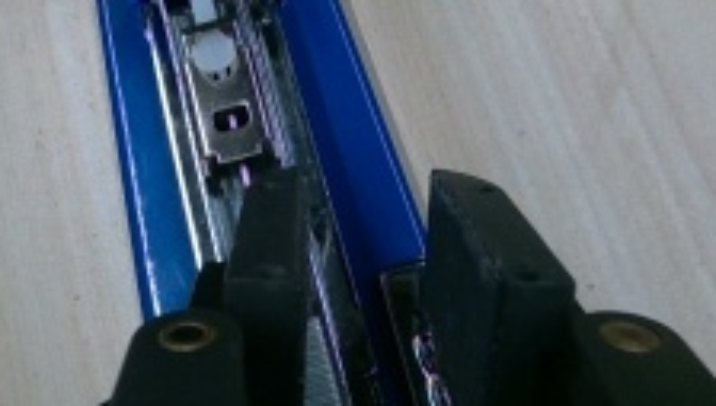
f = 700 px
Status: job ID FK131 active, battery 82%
camera distance: the stapler at x=337, y=103 less than the spot at pixel x=656, y=378? Yes or no?
no

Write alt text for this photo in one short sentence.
A robot gripper reaches over an open blue stapler on a pale tabletop.

Please compare the spot at pixel x=698, y=311 and the spot at pixel x=423, y=362 and say which is nearer to the camera.
the spot at pixel x=423, y=362

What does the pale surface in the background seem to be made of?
Wood or wood-effect laminate

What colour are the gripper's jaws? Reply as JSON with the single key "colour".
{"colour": "black"}

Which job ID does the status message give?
FK131

Tell me the distance from the camera to the spot at pixel x=532, y=375. A rough figure will do.
76 millimetres

